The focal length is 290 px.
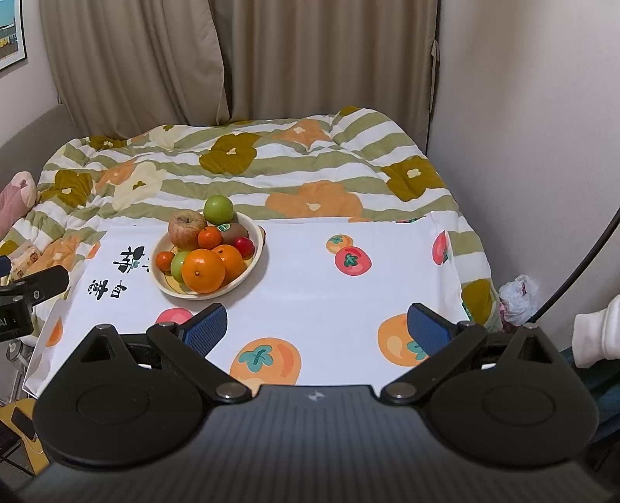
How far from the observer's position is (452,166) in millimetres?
1201

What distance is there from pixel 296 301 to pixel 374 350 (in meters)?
0.134

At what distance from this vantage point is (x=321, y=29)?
3.581 ft

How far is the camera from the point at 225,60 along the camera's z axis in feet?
3.669

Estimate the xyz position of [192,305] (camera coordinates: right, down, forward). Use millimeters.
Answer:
(-187, 101, 408)

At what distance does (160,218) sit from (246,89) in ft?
2.577

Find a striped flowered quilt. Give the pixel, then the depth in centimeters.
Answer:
(310, 178), 93.8 centimeters

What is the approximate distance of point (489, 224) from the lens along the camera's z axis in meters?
0.940

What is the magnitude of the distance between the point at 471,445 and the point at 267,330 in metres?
0.369

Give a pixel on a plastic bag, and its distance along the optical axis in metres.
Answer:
(517,298), 0.689 metres

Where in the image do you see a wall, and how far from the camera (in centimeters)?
[523, 136], 68.0 centimeters

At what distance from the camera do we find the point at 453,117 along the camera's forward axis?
1121mm

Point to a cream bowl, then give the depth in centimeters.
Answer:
(254, 255), 46.8 centimeters

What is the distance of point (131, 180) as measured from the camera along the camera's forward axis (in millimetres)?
1004

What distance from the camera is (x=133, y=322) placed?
0.381 metres

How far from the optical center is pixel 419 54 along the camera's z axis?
112.9 cm

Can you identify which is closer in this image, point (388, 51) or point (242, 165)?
point (242, 165)

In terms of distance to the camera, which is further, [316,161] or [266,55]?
[266,55]

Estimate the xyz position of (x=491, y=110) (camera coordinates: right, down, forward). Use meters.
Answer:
(0.641, -0.466, 0.825)

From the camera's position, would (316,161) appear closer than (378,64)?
Yes

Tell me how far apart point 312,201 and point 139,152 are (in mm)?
1009

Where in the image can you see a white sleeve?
(597, 333)

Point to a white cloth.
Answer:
[329,294]
